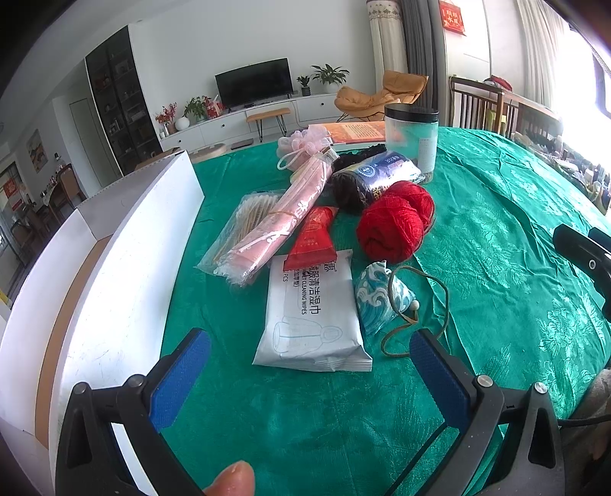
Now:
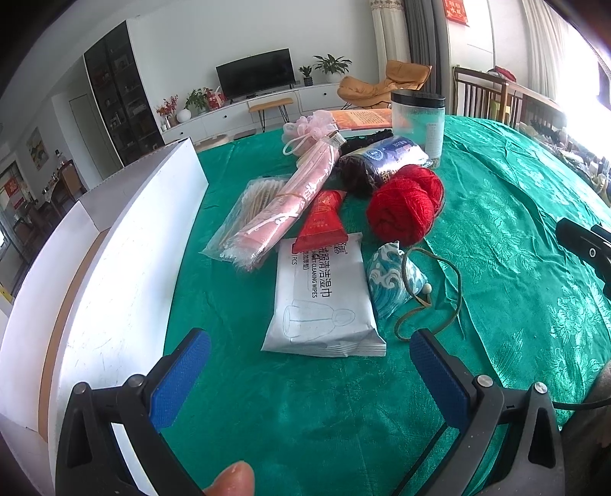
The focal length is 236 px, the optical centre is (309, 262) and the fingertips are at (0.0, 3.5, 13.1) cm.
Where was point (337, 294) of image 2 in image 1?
[326, 311]
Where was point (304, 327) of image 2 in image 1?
[293, 343]
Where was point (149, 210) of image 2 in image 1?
[146, 222]
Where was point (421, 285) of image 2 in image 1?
[409, 302]
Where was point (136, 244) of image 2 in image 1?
[134, 258]
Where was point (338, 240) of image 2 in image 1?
[328, 259]
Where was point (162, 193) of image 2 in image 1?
[159, 206]
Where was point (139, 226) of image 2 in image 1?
[137, 240]
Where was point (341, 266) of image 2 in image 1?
[331, 284]
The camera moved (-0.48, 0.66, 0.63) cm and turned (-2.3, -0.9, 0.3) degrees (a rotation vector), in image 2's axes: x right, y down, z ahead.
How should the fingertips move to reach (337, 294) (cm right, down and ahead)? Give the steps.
Same point in image 1: (326, 311)
Lens distortion: small
With the camera's turn undone = (326, 311) rotated by (2.3, 0.9, -0.3) degrees = (330, 301)
Shift in x = 330 - 337 = -7 px, too small to triangulate
Depth by eye ~ 16.9 cm
Right of the camera = (x - centre x) * depth / focal length = (337 - 309) * 16.9 / 236 = 2.0 cm
Down from the camera = (y - centre y) * depth / focal length = (294 - 262) * 16.9 / 236 = 2.3 cm
Offset = (right, down, depth) - fingertips = (2.0, 2.3, 16.9) - (0.0, 3.5, 13.1) = (2.0, -1.2, 3.8) cm
Between the fingers? no
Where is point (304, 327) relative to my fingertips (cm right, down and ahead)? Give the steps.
Same point in image 1: (293, 343)
Lens distortion: small
With the camera's turn undone = (293, 343) rotated by (2.3, 0.9, -0.3) degrees = (297, 333)
Shift in x = 297 - 304 = -7 px, too small to triangulate
Depth by eye ~ 15.4 cm
Right of the camera = (x - centre x) * depth / focal length = (304 - 309) * 15.4 / 236 = -0.3 cm
Down from the camera = (y - centre y) * depth / focal length = (327 - 262) * 15.4 / 236 = 4.2 cm
Offset = (right, down, depth) - fingertips = (-0.3, 4.2, 15.4) - (0.0, 3.5, 13.1) = (-0.3, 0.7, 2.3) cm
Between the fingers? no
